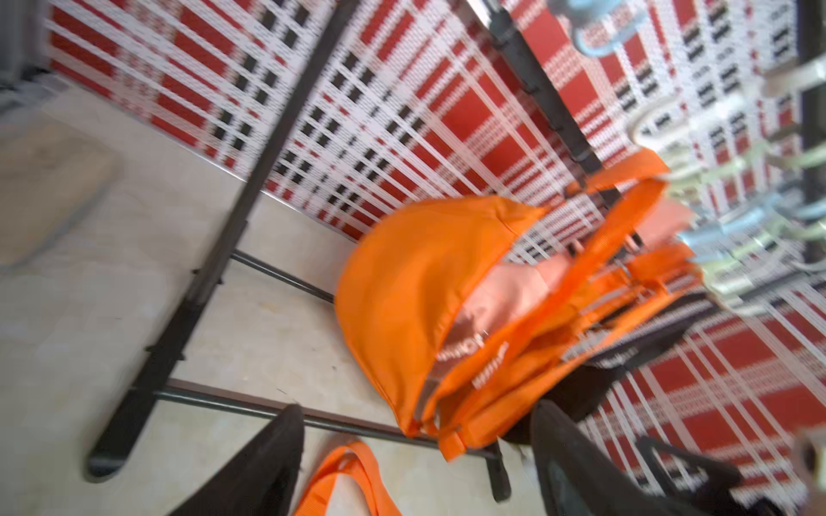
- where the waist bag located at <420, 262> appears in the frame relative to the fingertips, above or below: above
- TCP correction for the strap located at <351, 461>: left 85 mm; down 303 mm
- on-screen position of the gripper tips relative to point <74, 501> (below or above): above
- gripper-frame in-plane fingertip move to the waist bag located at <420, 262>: right 4 mm; down 78 mm
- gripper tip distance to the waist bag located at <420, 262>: 259 mm
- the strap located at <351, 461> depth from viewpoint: 374 mm
